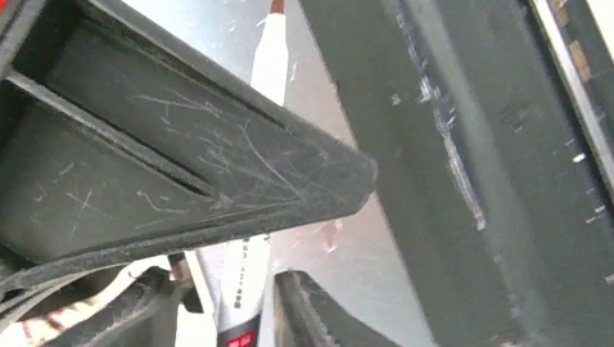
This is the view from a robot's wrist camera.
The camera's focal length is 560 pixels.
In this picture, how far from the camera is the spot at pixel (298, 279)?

About 13.6cm.

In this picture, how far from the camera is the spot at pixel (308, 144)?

About 12.5cm.

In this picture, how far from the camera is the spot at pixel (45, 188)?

About 11.7cm.

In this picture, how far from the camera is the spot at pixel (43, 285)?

About 11.0cm.

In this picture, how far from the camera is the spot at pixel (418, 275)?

About 36.2cm.

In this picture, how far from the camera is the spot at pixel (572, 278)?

About 28.4cm.

